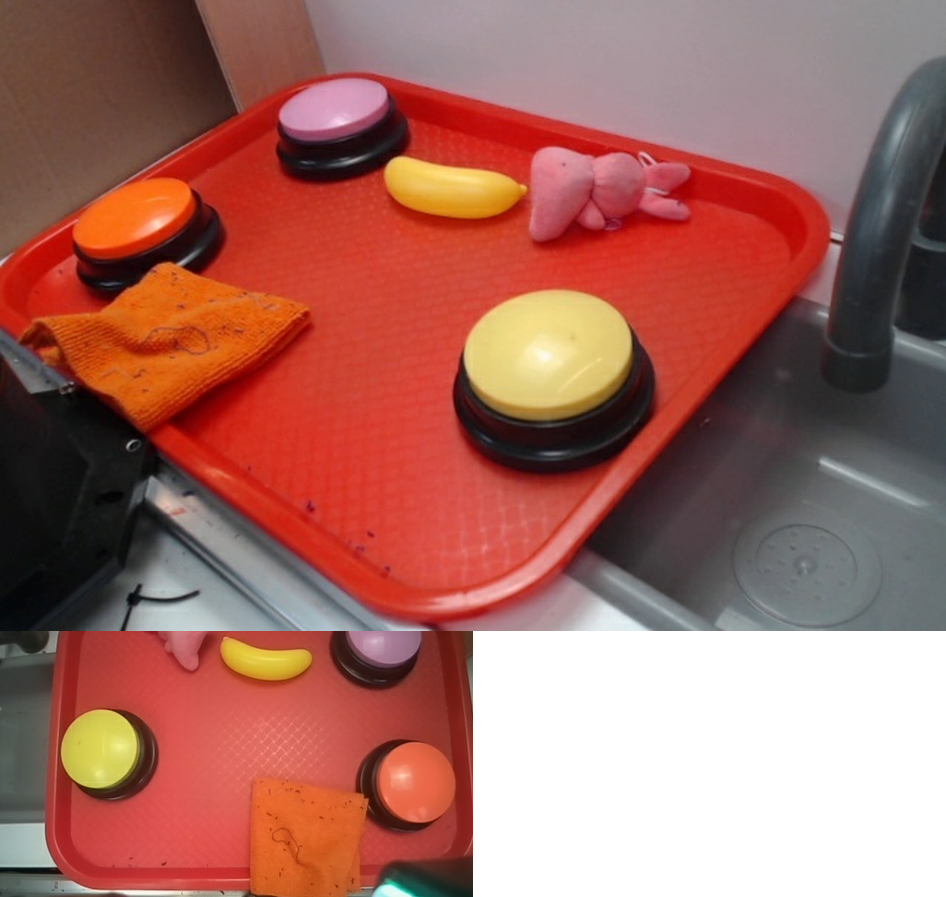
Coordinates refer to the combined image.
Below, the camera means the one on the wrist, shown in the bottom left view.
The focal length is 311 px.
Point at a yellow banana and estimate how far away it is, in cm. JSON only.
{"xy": [265, 660], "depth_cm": 28.7}
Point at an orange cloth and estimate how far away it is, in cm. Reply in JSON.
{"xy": [305, 840], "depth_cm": 27.3}
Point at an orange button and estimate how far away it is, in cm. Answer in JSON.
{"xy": [414, 780], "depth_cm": 26.6}
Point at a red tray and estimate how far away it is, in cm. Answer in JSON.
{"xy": [208, 777], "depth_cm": 29.6}
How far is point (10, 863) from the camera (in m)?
0.299
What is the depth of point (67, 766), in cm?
26.1
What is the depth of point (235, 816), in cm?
29.3
